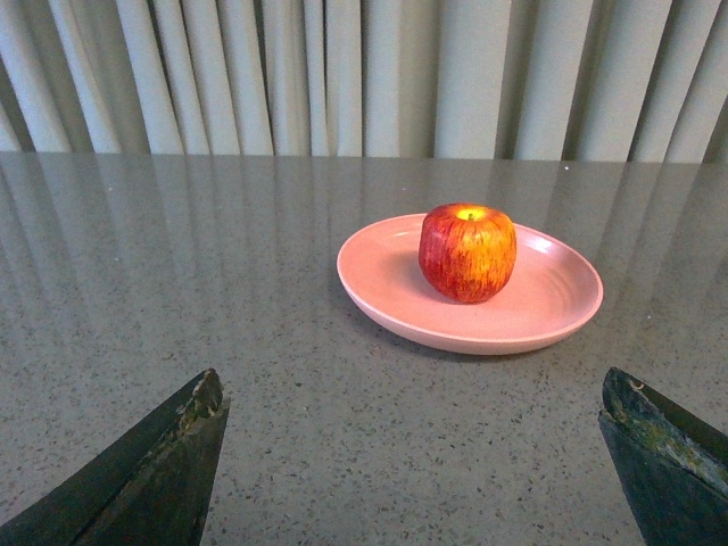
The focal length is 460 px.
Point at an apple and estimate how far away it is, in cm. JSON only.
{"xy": [466, 256], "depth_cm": 29.3}
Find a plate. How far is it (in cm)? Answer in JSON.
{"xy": [552, 295], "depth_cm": 34.0}
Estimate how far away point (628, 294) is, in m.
0.36
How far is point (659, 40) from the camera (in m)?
0.63
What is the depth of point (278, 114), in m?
0.69
